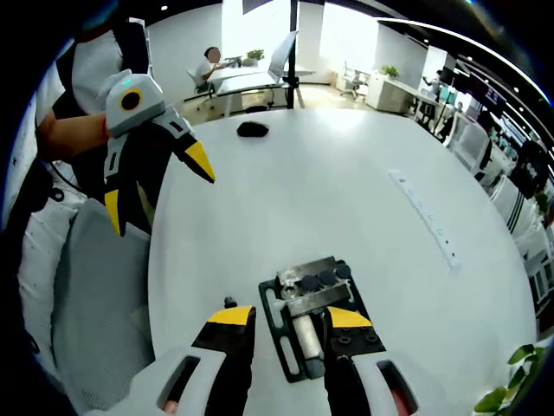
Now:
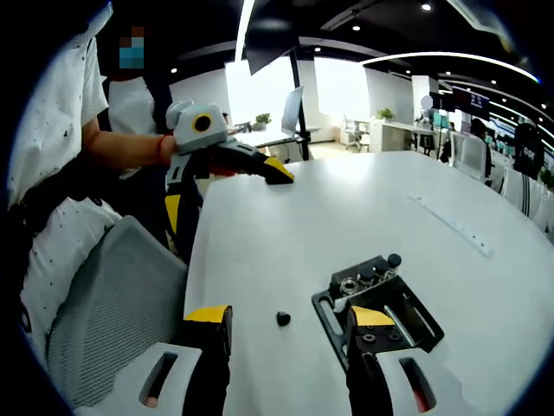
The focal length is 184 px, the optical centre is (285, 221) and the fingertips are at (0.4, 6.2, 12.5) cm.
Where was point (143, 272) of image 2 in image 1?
[109, 256]
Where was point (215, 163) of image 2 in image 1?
[157, 137]
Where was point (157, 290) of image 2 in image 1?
[124, 271]
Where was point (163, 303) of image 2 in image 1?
[130, 282]
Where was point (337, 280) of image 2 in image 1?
[281, 279]
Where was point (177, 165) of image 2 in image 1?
[114, 151]
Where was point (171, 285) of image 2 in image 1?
[134, 261]
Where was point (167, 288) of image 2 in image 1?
[132, 266]
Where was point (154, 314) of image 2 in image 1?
[123, 295]
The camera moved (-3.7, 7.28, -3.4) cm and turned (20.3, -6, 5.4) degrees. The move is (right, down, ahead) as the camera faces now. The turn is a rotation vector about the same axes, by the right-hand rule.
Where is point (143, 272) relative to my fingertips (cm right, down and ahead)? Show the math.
In image 1: (109, 256)
Lens distortion: too large to triangulate
Estimated depth ≈ 22.9 cm
Right of the camera ≈ -23.4 cm
Down from the camera ≈ 8.4 cm
Offset = (right, down, depth) - fingertips = (-23.4, 8.4, 22.9) - (0.4, 6.2, 12.5) = (-23.8, 2.2, 10.4) cm
Would the fingertips close on that exact spot? no
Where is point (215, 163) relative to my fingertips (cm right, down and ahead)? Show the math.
In image 1: (157, 137)
Lens distortion: too large to triangulate
Estimated depth ≈ 27.3 cm
Right of the camera ≈ -11.4 cm
Down from the camera ≈ -9.4 cm
Offset = (right, down, depth) - fingertips = (-11.4, -9.4, 27.3) - (0.4, 6.2, 12.5) = (-11.8, -15.6, 14.8) cm
Would the fingertips close on that exact spot? no
